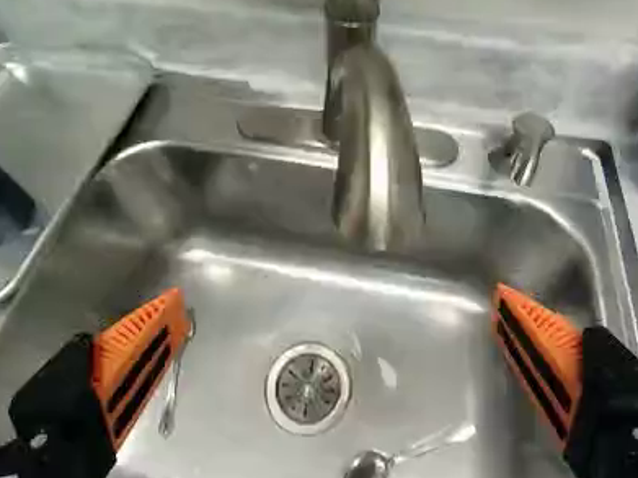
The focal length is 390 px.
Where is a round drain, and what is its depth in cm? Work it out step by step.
Pixel: (309, 379)
Edge pixels: (266, 388), (350, 388)
Size in the image = 350 − 266 = 84 px
Real size ≈ 11.0 cm
Depth = focal length × real size ÷ size in the image = 390 × 11.0 ÷ 84 = 51.1 cm
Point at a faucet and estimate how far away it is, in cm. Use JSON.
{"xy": [377, 199], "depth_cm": 20.1}
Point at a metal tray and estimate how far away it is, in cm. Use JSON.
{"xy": [44, 110], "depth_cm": 48.8}
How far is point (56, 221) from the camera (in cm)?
37.6
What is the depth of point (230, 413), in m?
0.50
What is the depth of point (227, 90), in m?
0.50
